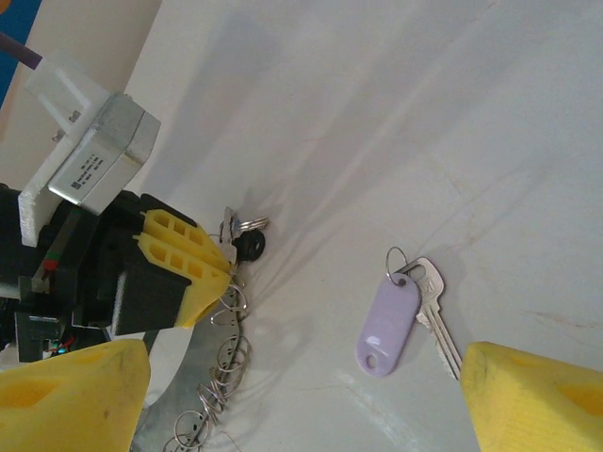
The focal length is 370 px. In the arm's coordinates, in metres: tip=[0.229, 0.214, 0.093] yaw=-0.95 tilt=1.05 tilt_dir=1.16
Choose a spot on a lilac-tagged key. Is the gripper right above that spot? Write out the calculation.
Lilac-tagged key: at (387, 323)
Going straight down, the gripper lands at: (439, 363)
Error right in the image ≈ -0.022 m
Error up in the image ≈ 0.017 m
Image right, in the arm's axes = (cos(yaw), sin(yaw)) = (cos(-0.95), sin(-0.95)) = (0.582, -0.813)
Image up, in the arm's axes = (-sin(yaw), cos(yaw)) = (0.813, 0.582)
Move = error right × image right + error up × image up = -0.022 × (0.582, -0.813) + 0.017 × (0.813, 0.582) = (0.001, 0.028) m
Goal = tip + move = (0.229, 0.214) + (0.001, 0.028) = (0.230, 0.242) m
Distance to move = √(0.001² + 0.028²) = 0.028 m
Lined up (within 0.02 m)? 0.028 ≥ 0.02, so no
